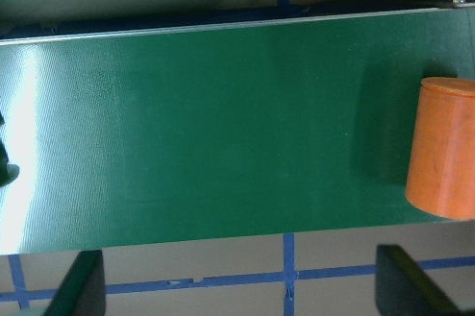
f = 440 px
[INFO] tool tip to the orange cylinder located at (459, 109) (inches): 7.2
